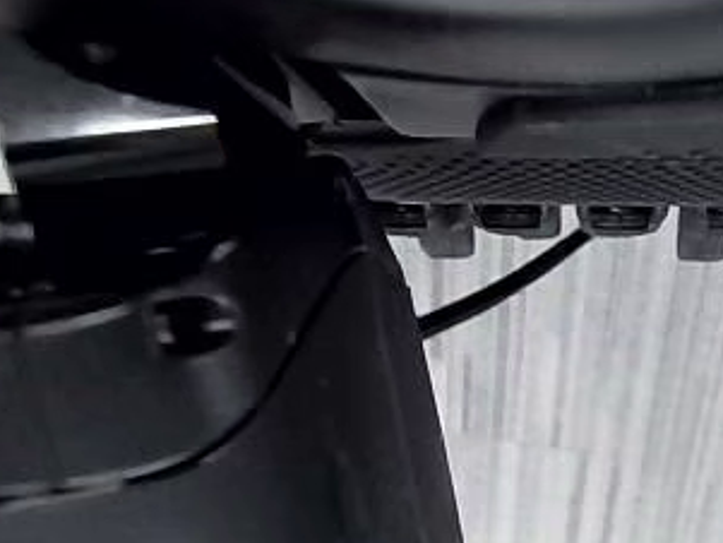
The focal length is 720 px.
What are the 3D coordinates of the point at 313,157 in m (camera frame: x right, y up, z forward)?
(-0.004, 0.009, 0.065)

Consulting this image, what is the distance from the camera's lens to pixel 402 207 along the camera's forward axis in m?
0.103

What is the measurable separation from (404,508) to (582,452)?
73.4cm

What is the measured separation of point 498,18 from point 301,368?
0.030 meters

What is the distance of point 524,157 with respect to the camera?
74 mm

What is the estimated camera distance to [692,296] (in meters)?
0.644

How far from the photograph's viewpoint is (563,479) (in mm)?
766

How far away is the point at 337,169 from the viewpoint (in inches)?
2.57

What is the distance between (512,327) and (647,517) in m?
0.277

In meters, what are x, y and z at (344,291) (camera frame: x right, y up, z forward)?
(-0.001, -0.002, 0.064)

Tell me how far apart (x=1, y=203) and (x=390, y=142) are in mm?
33

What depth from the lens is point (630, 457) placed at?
28.60 inches

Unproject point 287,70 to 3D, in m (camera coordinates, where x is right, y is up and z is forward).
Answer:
(-0.005, 0.015, 0.060)

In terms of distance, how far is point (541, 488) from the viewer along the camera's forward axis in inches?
30.69

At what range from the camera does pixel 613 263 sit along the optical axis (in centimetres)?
65.8

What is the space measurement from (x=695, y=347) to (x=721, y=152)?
0.662 metres

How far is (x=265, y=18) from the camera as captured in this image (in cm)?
5.7
